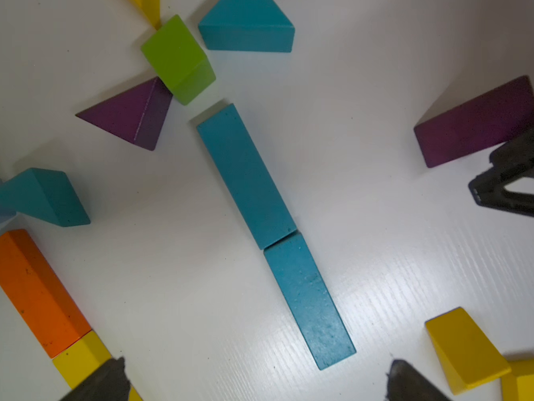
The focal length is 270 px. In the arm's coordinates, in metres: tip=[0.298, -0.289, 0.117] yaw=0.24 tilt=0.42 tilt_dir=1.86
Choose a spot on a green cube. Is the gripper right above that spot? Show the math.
Green cube: at (176, 57)
Going straight down, the gripper lands at: (260, 287)
Offset right in the image ~ -0.048 m
Offset up in the image ~ 0.139 m
Image right, in the arm's axes = (cos(yaw), sin(yaw)) = (cos(0.24), sin(0.24)) = (0.971, 0.238)
Image up, in the arm's axes = (-sin(yaw), cos(yaw)) = (-0.238, 0.971)
Move = offset right * image right + offset up * image up = -0.048 * (0.971, 0.238) + 0.139 * (-0.238, 0.971) = (-0.080, 0.124) m
Target = tip + move = (0.298, -0.289) + (-0.080, 0.124) = (0.218, -0.165) m
Distance to move = sqrt((-0.080)**2 + 0.124**2) = 0.148 m
Lined up (within 0.02 m)? 0.148 >= 0.02, so no
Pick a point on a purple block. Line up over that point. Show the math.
Purple block: at (482, 124)
Going straight down, the gripper lands at: (260, 287)
Offset right in the image ~ 0.135 m
Offset up in the image ~ 0.102 m
Image right, in the arm's axes = (cos(yaw), sin(yaw)) = (cos(0.24), sin(0.24)) = (0.971, 0.238)
Image up, in the arm's axes = (-sin(yaw), cos(yaw)) = (-0.238, 0.971)
Move = offset right * image right + offset up * image up = 0.135 * (0.971, 0.238) + 0.102 * (-0.238, 0.971) = (0.107, 0.131) m
Target = tip + move = (0.298, -0.289) + (0.107, 0.131) = (0.405, -0.158) m
Distance to move = sqrt(0.107**2 + 0.131**2) = 0.169 m
Lined up before moving (within 0.02 m)? 0.169 >= 0.02, so no
